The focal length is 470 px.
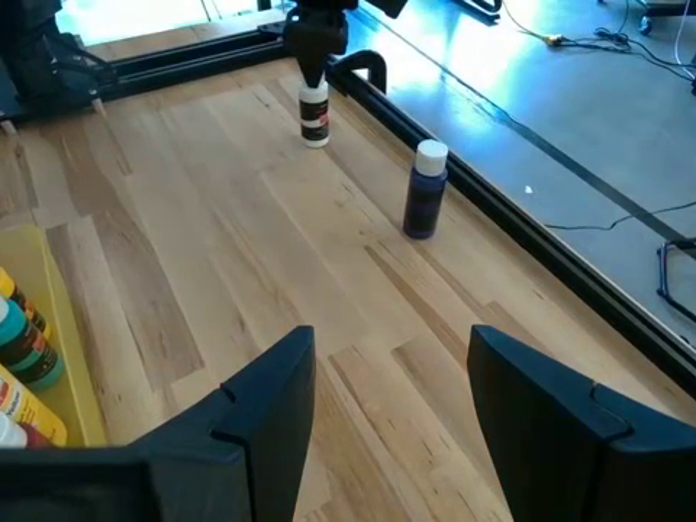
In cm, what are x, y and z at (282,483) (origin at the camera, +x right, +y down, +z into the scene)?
(-1.0, 3.6, 7.5)

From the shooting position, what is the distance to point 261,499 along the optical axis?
6.3cm

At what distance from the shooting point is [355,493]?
1.035ft

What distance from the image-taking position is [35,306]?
365mm

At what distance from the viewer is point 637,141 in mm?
2106

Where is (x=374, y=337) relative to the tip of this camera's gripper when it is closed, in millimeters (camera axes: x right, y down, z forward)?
(11, 46, 290)

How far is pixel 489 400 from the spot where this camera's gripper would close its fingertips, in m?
0.03

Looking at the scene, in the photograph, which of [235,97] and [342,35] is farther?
[235,97]

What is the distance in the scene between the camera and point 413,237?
0.47 meters

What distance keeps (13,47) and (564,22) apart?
324.8 centimetres

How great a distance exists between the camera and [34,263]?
0.38 metres

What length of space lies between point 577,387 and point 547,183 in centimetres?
200.5

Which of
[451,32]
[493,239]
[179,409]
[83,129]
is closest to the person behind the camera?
[179,409]

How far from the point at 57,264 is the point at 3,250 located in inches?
2.73

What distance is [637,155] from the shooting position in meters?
2.03

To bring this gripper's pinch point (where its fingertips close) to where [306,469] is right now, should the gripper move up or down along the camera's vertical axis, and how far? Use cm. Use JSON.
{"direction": "down", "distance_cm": 12.6}

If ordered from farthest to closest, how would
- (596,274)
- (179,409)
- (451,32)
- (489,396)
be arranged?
(451,32)
(596,274)
(179,409)
(489,396)

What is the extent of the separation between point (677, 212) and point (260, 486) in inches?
85.36

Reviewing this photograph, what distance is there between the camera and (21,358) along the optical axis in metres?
0.33

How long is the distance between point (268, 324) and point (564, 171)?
6.136 feet

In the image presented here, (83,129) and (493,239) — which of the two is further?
(83,129)

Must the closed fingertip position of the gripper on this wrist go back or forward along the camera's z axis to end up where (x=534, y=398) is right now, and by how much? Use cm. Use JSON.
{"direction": "back", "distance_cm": 3.5}

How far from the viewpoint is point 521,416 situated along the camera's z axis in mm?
78

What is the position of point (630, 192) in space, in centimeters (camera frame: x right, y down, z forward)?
(114.0, -27.8, 186.2)

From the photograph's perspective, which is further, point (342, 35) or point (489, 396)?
point (342, 35)

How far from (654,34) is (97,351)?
3578mm

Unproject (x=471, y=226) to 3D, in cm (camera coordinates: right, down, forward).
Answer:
(13.0, -3.6, 48.9)
